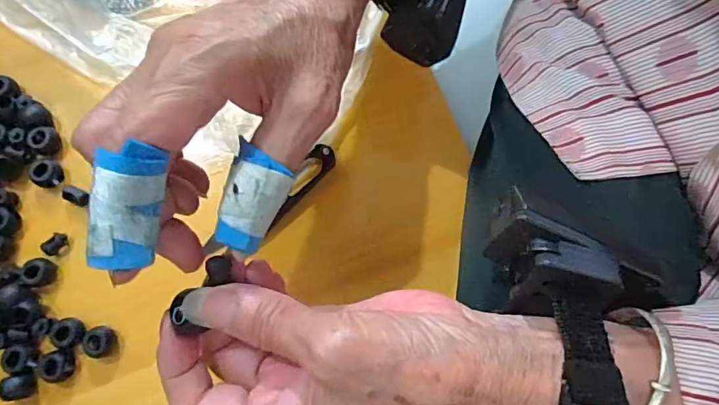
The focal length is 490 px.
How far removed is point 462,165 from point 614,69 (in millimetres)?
101

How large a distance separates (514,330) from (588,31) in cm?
19.5

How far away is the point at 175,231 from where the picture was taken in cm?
18.6

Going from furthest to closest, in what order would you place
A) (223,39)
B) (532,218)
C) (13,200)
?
(13,200) > (532,218) > (223,39)

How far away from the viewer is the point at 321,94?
0.182m

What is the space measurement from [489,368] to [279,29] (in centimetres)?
14.0

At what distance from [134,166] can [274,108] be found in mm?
55

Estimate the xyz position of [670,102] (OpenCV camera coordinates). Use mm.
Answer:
(163, -53, 256)

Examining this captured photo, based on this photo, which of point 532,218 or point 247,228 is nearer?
point 247,228

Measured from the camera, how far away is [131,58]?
0.289 m

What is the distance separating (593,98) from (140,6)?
290 millimetres

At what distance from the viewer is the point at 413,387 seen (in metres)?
0.164

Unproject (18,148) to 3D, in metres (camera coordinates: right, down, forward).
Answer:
(-0.210, -0.033, 0.299)

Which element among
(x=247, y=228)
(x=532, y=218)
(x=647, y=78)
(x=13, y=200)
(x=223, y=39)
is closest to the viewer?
(x=223, y=39)

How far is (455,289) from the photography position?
11.33 inches

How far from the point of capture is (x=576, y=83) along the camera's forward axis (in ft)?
0.921

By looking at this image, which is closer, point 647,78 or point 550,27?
point 647,78

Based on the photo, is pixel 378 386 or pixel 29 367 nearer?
pixel 378 386

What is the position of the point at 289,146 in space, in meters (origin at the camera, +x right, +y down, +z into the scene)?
(-0.026, -0.021, 0.184)

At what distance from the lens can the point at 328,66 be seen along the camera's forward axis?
0.185m

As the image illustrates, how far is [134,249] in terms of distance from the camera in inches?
6.08

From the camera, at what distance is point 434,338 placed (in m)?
0.173

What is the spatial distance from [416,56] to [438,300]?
0.115 meters
